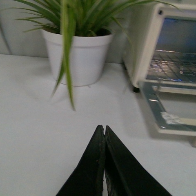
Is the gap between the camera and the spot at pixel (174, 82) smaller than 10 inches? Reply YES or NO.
NO
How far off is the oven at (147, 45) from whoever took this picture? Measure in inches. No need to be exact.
13
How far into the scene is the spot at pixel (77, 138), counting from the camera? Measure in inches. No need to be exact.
11
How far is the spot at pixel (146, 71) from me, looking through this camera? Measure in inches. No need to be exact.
15
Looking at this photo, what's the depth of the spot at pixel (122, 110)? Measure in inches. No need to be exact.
14
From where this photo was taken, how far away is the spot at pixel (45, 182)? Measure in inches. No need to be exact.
8
